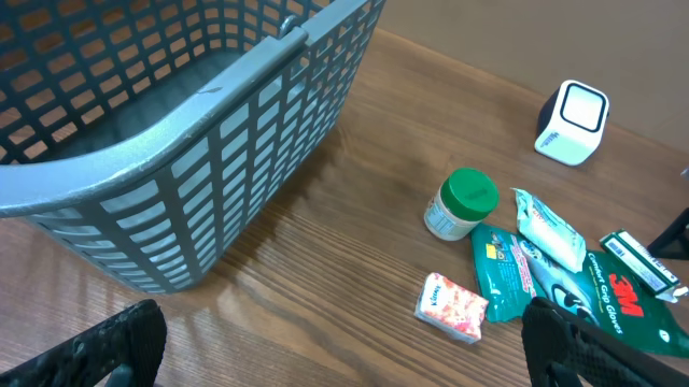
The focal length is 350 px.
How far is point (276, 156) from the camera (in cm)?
32.0
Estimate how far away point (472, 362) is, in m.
0.392
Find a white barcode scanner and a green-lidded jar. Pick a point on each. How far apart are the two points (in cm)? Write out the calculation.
White barcode scanner: pixel (573, 116), depth ≈ 58.1 cm
Green-lidded jar: pixel (465, 200), depth ≈ 41.1 cm
Offset in the image plane ≈ 27.8 cm
Depth offset = 58.1 − 41.1 = 17.0 cm
Straight-line distance = √(offset in the image plane² + depth offset²) = √(27.8² + 17.0²) = 32.6 cm
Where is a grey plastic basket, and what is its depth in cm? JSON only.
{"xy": [154, 128], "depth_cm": 14.4}
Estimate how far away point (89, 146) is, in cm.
42.3
